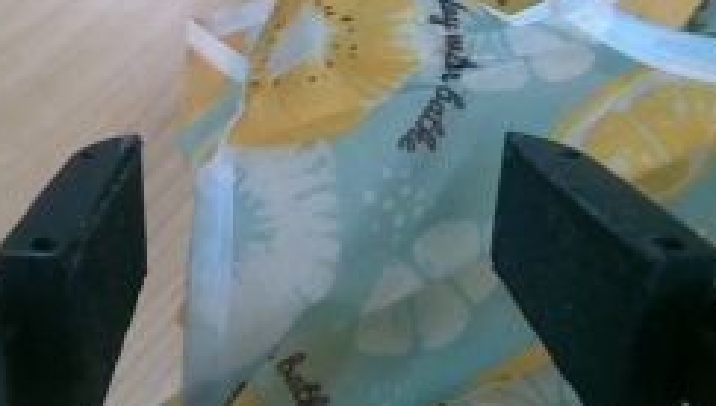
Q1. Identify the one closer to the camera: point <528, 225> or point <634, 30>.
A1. point <528, 225>

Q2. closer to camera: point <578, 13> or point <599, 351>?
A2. point <599, 351>

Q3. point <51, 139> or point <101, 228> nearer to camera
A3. point <101, 228>

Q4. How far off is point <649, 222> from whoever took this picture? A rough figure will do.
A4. around 8 centimeters

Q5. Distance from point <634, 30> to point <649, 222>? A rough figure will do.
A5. around 7 centimeters

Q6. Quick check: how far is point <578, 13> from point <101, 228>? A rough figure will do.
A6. around 10 centimeters

